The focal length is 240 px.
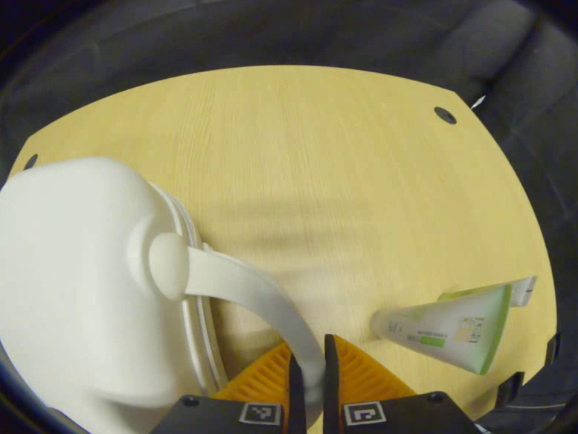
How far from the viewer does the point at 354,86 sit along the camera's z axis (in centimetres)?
41.0

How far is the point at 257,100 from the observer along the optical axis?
1.195 ft

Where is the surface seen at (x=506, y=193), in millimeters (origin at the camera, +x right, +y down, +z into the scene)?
(447, -67, 337)

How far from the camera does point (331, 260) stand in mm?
253

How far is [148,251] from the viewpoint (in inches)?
3.33

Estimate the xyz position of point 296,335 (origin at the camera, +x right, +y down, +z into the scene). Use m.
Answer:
(0.002, 0.062, 0.098)

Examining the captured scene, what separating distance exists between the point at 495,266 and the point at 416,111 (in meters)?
0.375

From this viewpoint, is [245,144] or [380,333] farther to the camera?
[245,144]

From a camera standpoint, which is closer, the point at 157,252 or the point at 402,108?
the point at 157,252

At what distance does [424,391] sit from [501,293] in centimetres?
22.3

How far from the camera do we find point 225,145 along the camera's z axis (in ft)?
1.031

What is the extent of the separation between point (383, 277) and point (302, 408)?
0.704ft

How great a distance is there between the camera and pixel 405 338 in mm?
148

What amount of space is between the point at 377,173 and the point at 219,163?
21.6 centimetres

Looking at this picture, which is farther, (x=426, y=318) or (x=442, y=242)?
(x=442, y=242)

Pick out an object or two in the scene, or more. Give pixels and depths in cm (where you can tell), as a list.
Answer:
- wooden table (315, 161): 31.2 cm
- green-and-white tube (448, 326): 11.0 cm
- white hard-shell suitcase (76, 287)

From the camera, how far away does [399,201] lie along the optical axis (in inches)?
11.64

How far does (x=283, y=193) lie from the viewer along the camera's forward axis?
0.940 ft
